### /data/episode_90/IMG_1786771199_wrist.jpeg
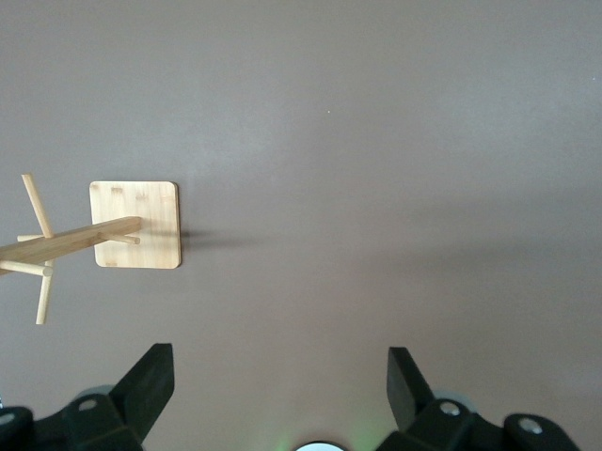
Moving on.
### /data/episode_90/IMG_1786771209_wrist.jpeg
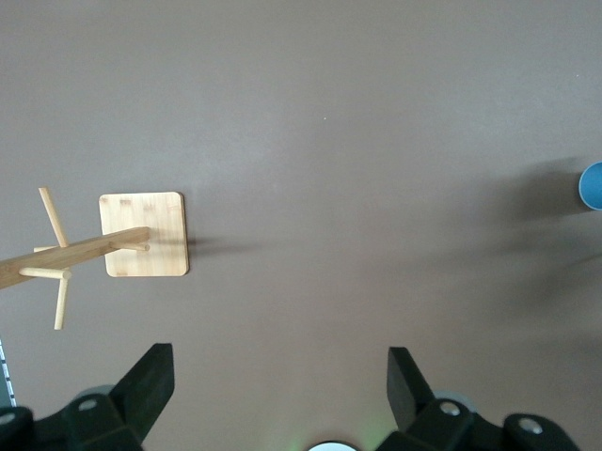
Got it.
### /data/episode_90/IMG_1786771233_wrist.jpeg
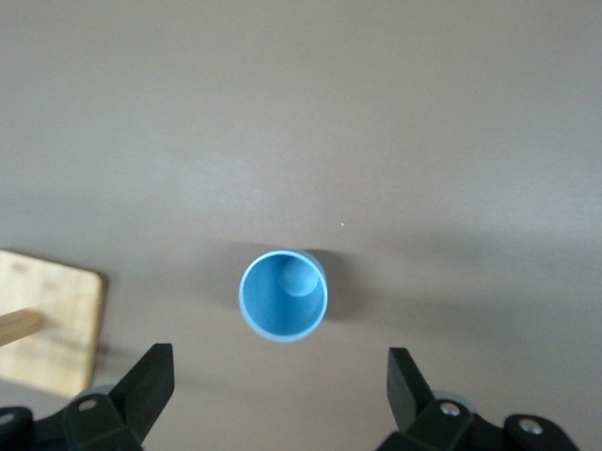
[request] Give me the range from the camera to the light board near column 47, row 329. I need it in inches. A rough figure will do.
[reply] 18 in
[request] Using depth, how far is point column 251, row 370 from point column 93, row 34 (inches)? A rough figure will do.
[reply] 17 in
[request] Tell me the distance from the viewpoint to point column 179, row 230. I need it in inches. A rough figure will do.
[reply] 17 in
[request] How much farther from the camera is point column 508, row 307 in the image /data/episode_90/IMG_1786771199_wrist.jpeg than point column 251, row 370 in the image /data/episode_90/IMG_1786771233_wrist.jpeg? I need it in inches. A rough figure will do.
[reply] 9 in
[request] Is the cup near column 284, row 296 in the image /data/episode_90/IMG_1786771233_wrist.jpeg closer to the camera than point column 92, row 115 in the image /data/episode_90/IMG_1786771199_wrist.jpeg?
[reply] yes
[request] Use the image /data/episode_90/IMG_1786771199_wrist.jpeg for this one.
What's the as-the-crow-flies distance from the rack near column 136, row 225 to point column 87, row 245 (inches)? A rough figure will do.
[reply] 6 in
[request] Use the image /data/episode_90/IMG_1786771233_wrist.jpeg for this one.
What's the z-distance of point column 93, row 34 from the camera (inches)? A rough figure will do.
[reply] 17 in
